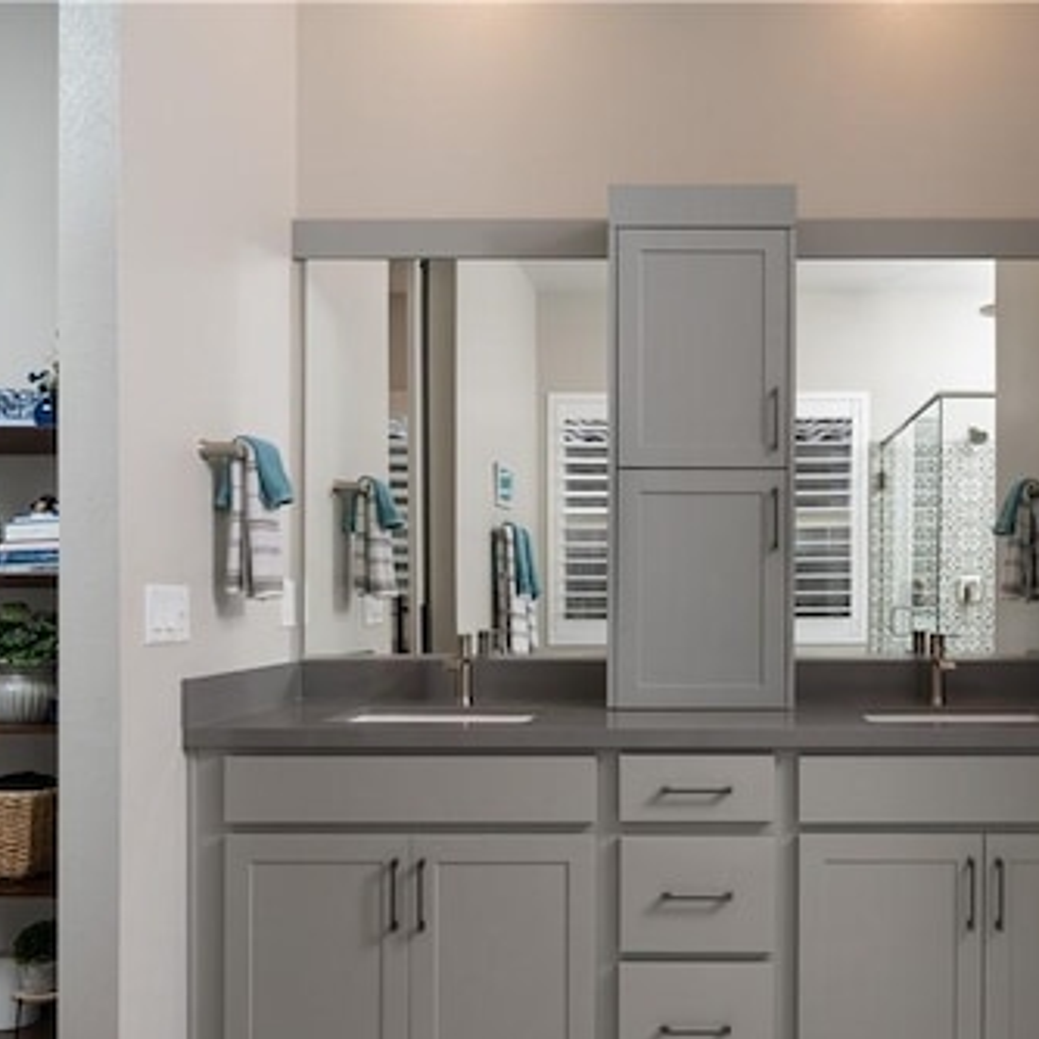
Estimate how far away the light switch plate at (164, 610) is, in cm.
254.3
